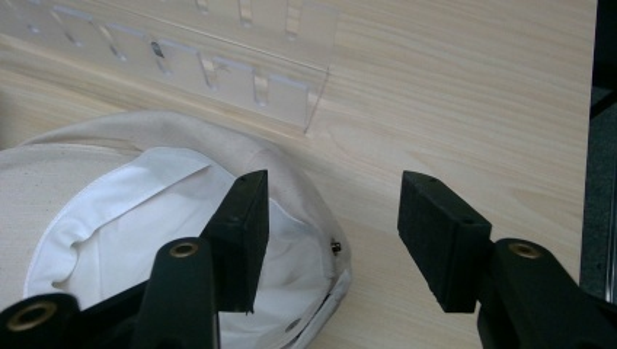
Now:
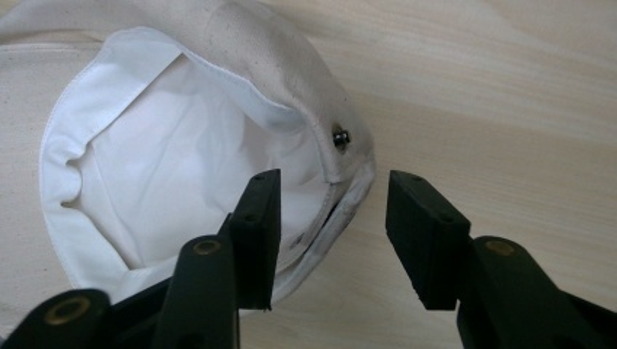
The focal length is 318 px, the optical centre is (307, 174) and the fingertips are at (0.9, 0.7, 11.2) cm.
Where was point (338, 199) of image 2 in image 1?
[329, 291]
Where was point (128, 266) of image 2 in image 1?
out of view
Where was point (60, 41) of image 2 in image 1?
[108, 146]
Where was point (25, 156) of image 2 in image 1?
[29, 234]
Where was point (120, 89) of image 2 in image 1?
[141, 187]
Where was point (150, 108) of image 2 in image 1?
[161, 206]
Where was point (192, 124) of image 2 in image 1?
[197, 224]
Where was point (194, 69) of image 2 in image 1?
[211, 179]
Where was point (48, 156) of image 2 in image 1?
[54, 236]
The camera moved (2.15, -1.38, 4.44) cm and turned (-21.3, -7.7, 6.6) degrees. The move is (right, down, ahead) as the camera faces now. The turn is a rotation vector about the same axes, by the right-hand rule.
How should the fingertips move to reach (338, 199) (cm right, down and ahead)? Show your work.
Same point in image 1: (329, 291)
Lens distortion: small
With the camera's turn undone = (329, 291) rotated by (21.3, 7.7, -6.6) degrees = (377, 163)
Disparity in x = 377 − 338 = 39 px
Pixels from centre = 377 − 307 = 70 px
Depth = (focal length × move right − pixels from centre × move ahead) / disparity = (318 × 2.15 − 70 × 4.44) / 39 = (683.7 − 310.8) / 39 = 372.9 / 39 = 9.6 cm
Right of the camera = (x − centre x) × depth / focal length = (338 − 307) × 9.6 / 318 = 0.9 cm
Down from the camera = (y − centre y) × depth / focal length = (199 − 174) × 9.6 / 318 = 0.8 cm
From the fingertips = (right, down, depth) − fingertips = (0.9, 0.8, 9.6) − (0.9, 0.7, 11.2) = (0.0, 0.1, -1.6) cm
Is that point where the fingertips would close? yes
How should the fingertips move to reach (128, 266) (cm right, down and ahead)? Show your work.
Same point in image 1: out of view, so can't triangulate
Estimated depth ≈ 20.5 cm
Right of the camera ≈ -11.7 cm
Down from the camera ≈ 6.1 cm
From the fingertips = (right, down, depth) − fingertips = (-11.7, 6.1, 20.5) − (0.9, 0.7, 11.2) = (-12.6, 5.4, 9.3) cm
Is that point where the fingertips would close? no
